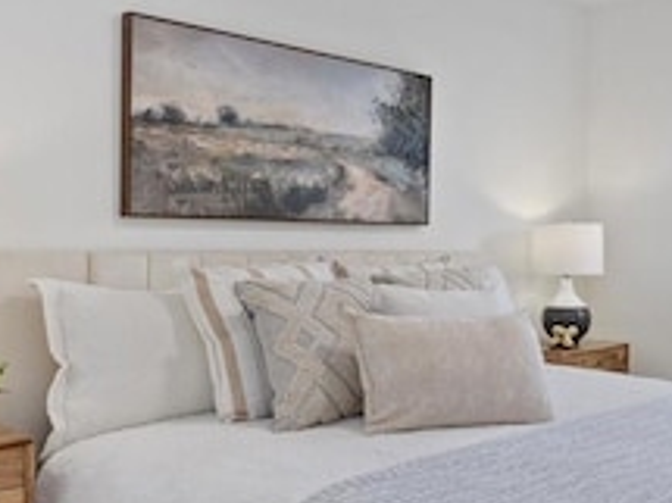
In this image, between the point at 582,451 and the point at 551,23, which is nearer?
the point at 582,451

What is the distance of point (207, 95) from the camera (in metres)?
3.23

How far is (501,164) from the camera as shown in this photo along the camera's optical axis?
4.17 m

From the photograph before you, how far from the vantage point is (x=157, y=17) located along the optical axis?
315 centimetres

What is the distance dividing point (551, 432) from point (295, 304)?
841 mm

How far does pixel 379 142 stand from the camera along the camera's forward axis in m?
3.68

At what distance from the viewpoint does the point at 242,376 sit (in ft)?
8.72

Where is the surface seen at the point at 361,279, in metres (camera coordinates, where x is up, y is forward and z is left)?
(-0.09, 3.01, -0.10)

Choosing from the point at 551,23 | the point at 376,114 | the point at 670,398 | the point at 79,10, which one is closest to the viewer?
the point at 670,398

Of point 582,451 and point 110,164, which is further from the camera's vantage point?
point 110,164

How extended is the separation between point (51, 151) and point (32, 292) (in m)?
0.43

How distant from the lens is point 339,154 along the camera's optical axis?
11.7ft

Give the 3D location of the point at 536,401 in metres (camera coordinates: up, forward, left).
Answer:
(-0.41, 2.42, -0.55)

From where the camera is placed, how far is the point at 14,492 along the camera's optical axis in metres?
2.43

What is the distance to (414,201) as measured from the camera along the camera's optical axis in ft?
12.5

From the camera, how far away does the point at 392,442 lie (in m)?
2.26

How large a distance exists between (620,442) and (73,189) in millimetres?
1842

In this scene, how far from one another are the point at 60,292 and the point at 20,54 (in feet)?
2.35

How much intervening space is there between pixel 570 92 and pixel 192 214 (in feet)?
7.03

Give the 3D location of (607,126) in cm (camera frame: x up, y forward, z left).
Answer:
(64, 442, -138)

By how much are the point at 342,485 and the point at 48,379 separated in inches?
52.4

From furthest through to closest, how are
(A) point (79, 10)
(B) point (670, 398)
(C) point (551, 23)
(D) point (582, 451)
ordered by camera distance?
(C) point (551, 23) > (A) point (79, 10) > (B) point (670, 398) > (D) point (582, 451)

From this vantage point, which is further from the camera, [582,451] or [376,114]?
[376,114]
